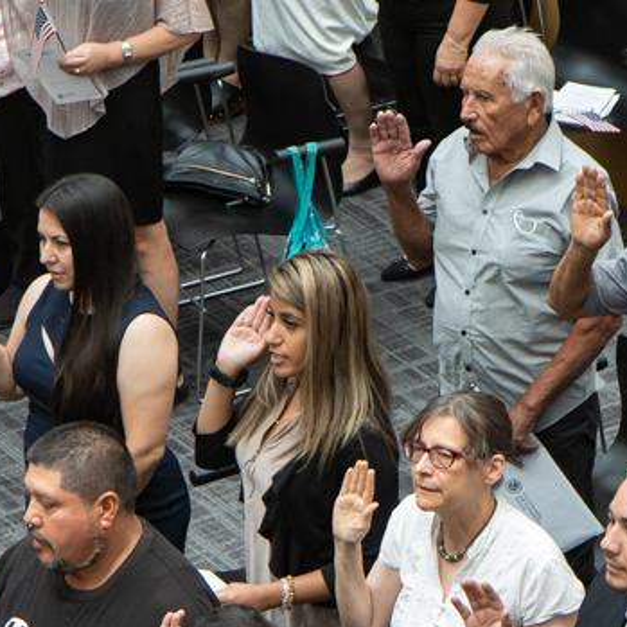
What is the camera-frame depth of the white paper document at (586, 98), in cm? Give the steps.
Opposite edges: (552, 97), (618, 100)
Real span parallel to the image plane: about 22.9 cm
Span in pixels = sqrt((618 - 552)^2 + (100 - 97)^2) = 66 px
Focal length: about 3910 px
Distance from the camera = focal length * real span / span in pixels = 3910 * 22.9 / 66 = 1356.7 cm
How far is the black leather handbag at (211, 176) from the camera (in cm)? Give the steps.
Opposite edges: (167, 164), (269, 185)
Real span parallel to the image plane: about 36.0 cm
Span in pixels = sqrt((269 - 167)^2 + (185 - 164)^2) = 104 px
Distance from the camera = focal length * real span / span in pixels = 3910 * 36.0 / 104 = 1353.5 cm
